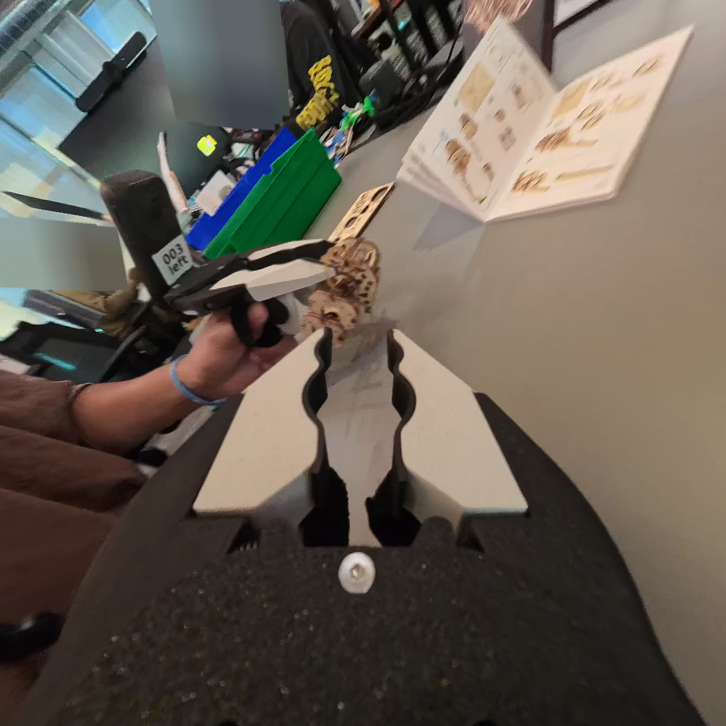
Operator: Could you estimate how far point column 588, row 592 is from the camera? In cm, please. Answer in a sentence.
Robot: The photo places point column 588, row 592 at a depth of 5.1 cm.
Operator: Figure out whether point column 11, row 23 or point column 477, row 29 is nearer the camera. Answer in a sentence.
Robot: Between point column 11, row 23 and point column 477, row 29, the nearer to the camera turns out to be point column 477, row 29.
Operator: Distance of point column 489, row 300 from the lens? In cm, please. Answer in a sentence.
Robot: From the viewpoint of this photo, point column 489, row 300 is 21.8 cm away.
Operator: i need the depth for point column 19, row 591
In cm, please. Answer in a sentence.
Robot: The photo places point column 19, row 591 at a depth of 21.9 cm.
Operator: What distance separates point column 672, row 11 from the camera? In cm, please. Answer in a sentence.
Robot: The range from the camera to point column 672, row 11 is 25.0 cm.
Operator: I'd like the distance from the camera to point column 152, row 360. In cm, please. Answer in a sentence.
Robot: Looking through the camera, point column 152, row 360 is about 134.9 cm away.
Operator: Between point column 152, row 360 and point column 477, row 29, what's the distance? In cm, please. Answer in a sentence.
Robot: Point column 152, row 360 and point column 477, row 29 sit about 150.9 cm from each other.
